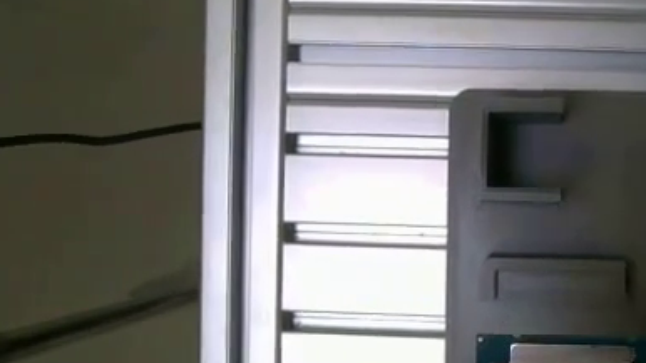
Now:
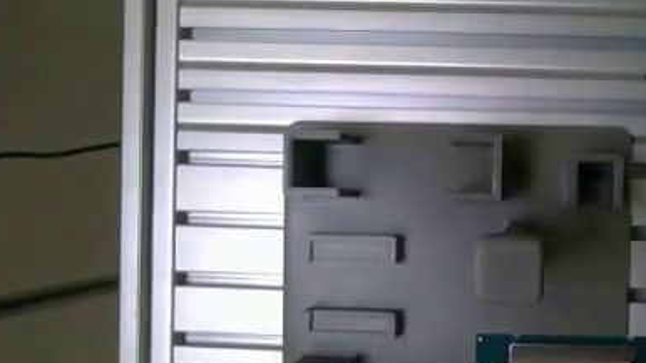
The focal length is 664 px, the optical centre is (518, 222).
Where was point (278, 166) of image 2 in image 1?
[441, 156]
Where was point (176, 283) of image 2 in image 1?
[281, 324]
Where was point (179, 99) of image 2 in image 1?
[287, 62]
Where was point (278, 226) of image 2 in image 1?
[438, 245]
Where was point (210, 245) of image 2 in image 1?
[331, 271]
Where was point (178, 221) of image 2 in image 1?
[284, 238]
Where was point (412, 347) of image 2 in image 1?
out of view
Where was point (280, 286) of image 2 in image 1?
[441, 332]
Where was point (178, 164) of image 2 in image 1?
[285, 157]
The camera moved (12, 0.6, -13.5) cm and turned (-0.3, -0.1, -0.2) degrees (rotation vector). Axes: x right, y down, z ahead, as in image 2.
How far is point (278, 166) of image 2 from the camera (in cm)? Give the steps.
In image 1: (441, 156)
Lens distortion: small
With the camera's turn undone = (441, 156) rotated by (0.3, 0.1, 0.2) degrees = (442, 152)
Shift in x = 442 - 278 = 164 px
Pixels from centre = 442 - 518 = -76 px
Depth = (focal length × move right - pixels from centre × move ahead) / shift = (664 × 12 - (-76) × (-13.5)) / 164 = (7968 - 1026) / 164 = 6942 / 164 = 42.3 cm
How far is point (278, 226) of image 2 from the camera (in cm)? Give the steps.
In image 1: (438, 245)
Lens distortion: small
With the camera's turn undone = (438, 245) rotated by (0.3, 0.1, 0.2) degrees = (439, 241)
Shift in x = 439 - 278 = 161 px
Pixels from centre = 439 - 518 = -79 px
Depth = (focal length × move right - pixels from centre × move ahead) / shift = (664 × 12 - (-79) × (-13.5)) / 161 = (7968 - 1066.5) / 161 = 6901.5 / 161 = 42.9 cm
